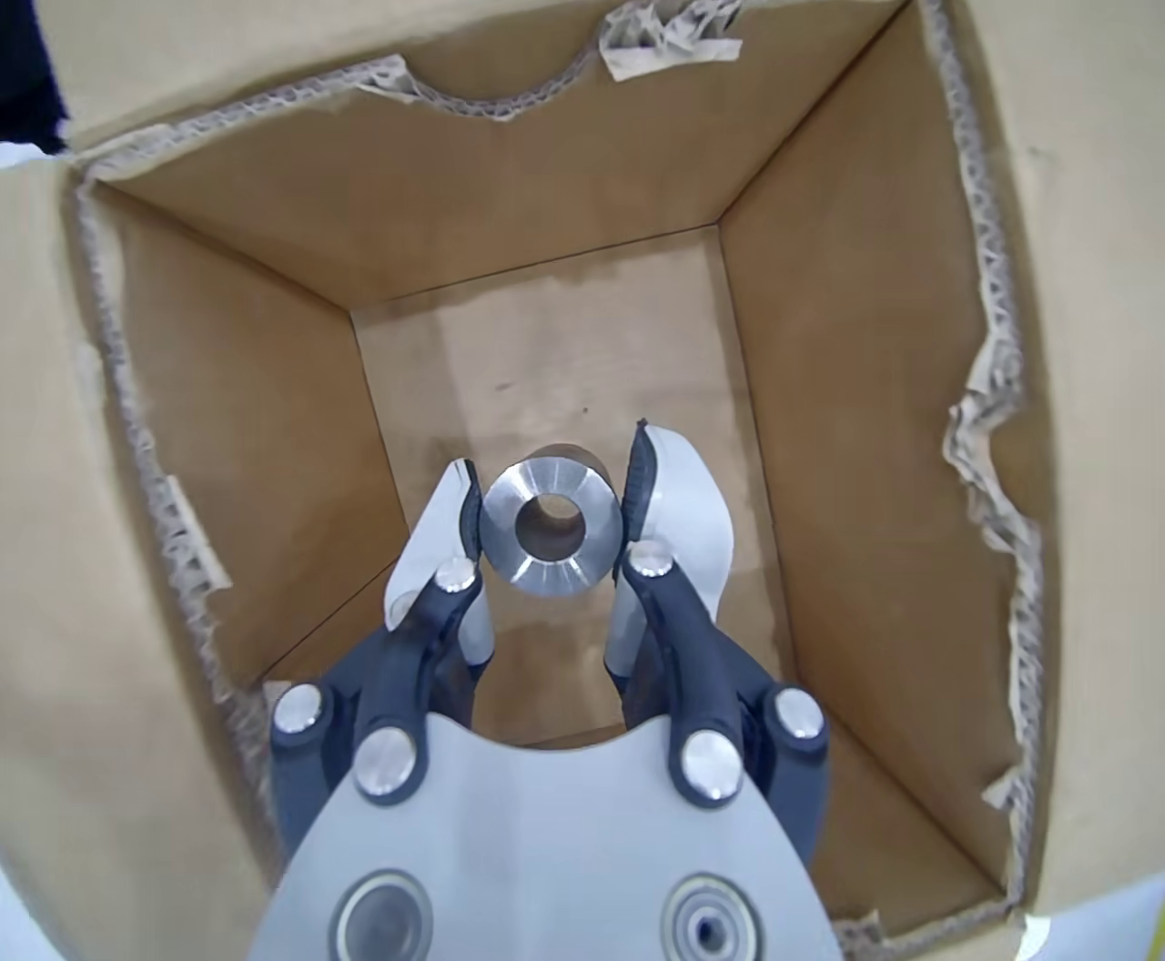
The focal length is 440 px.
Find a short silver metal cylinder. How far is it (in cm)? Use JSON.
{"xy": [572, 555], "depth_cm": 10.6}
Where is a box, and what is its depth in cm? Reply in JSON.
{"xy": [333, 275], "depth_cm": 19.6}
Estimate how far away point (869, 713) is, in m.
0.201
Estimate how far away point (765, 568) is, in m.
0.265
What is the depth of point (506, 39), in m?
0.101
